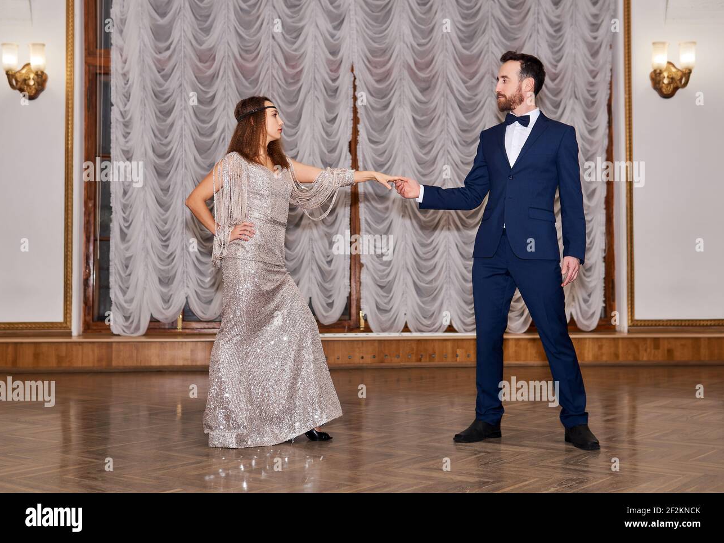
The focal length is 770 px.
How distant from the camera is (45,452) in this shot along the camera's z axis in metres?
3.30

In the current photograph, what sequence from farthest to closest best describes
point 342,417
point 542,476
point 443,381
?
point 443,381
point 342,417
point 542,476

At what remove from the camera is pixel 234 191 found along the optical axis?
3.65 meters

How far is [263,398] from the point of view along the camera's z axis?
3.54 metres

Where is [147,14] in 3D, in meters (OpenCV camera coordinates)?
(-1.97, -2.36, 7.04)

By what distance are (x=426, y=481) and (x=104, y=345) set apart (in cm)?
457

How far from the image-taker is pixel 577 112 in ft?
24.4

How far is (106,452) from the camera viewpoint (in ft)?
10.8

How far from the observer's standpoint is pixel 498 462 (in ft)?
10.0

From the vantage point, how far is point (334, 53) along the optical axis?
23.8 ft

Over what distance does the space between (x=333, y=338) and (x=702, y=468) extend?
13.7 ft

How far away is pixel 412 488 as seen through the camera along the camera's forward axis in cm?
264

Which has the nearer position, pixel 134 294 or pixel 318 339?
pixel 318 339

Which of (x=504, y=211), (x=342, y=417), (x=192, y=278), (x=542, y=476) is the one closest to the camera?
(x=542, y=476)

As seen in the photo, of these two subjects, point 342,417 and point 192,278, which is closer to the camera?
point 342,417

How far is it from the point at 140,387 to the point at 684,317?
16.6 feet

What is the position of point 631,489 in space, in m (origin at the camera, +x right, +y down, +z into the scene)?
(0.91, 0.74, 2.59)

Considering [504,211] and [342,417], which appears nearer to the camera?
[504,211]

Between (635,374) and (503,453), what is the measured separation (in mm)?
3569

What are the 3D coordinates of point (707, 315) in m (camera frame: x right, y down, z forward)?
(3.35, 0.42, 7.41)

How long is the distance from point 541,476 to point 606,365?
4504 mm

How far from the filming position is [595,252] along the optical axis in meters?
7.40

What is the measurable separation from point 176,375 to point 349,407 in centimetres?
224
